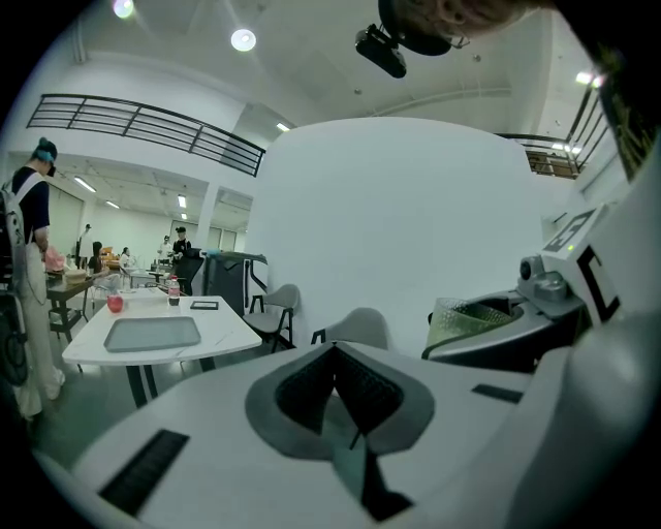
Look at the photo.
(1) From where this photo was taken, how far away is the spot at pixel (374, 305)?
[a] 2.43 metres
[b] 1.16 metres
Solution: [b]
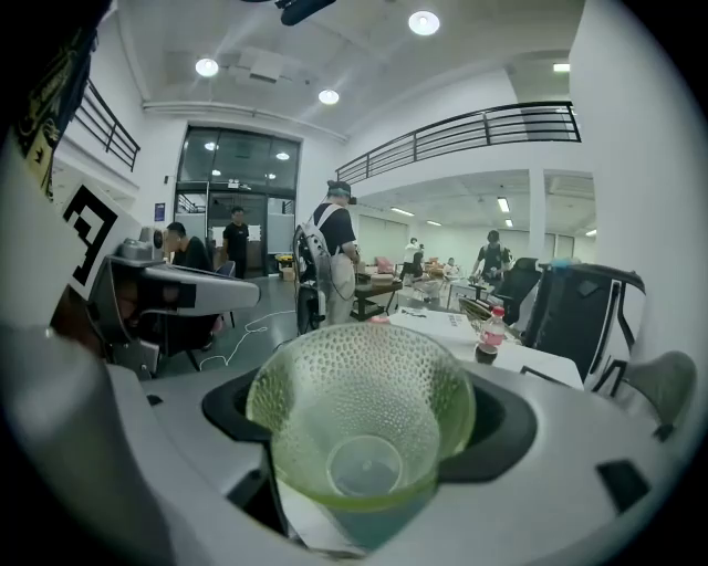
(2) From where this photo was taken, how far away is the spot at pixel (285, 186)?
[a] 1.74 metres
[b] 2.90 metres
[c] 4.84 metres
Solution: [c]
